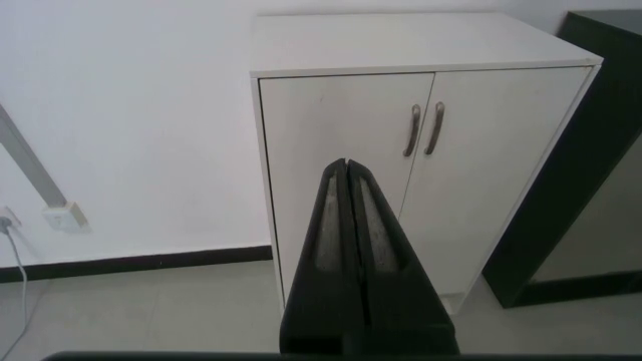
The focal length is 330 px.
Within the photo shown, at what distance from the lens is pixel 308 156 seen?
468 millimetres

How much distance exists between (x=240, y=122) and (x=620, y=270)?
1.066 m

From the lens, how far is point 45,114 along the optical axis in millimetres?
654

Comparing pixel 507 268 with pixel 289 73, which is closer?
pixel 289 73

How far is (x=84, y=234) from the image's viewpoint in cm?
87.2

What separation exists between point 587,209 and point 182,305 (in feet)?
3.275

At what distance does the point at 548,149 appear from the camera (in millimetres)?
534

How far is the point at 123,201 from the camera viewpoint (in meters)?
0.815

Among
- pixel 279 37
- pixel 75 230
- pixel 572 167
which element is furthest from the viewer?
pixel 75 230

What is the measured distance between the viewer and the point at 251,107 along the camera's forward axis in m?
0.691

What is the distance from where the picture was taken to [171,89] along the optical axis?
25.62 inches

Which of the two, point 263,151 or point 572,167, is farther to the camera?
point 572,167

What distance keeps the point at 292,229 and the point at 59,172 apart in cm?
58.4

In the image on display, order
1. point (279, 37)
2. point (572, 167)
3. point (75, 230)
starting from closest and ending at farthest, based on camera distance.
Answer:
point (279, 37)
point (572, 167)
point (75, 230)

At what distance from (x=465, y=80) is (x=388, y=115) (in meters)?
0.110

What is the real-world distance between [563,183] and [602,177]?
81 millimetres

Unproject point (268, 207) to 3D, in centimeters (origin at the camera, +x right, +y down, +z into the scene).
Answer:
(-8.0, 3.5, 51.2)

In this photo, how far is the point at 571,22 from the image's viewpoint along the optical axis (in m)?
0.647

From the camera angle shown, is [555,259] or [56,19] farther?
[555,259]

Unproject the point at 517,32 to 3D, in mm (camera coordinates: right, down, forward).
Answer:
(322, -248, 531)

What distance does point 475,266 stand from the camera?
740mm

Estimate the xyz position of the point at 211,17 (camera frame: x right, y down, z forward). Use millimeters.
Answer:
(-192, -297, 581)

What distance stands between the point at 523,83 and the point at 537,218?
0.439m
